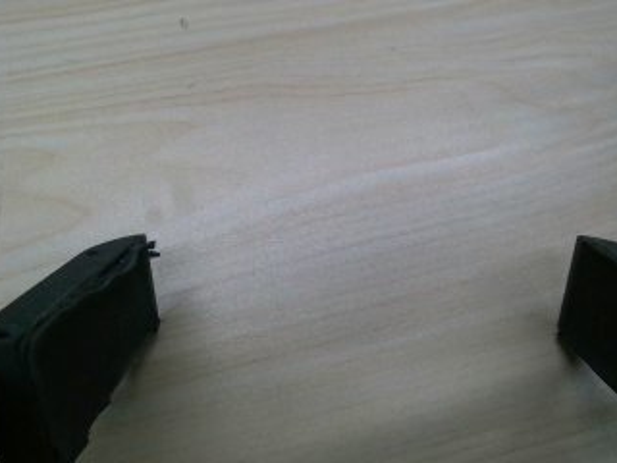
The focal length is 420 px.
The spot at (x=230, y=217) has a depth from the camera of 113 mm.
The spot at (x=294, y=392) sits 94 mm from the camera.
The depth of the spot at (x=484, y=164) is 118 mm.
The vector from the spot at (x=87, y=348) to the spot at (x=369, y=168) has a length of 81 mm.
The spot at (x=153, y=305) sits 92 mm from the camera.
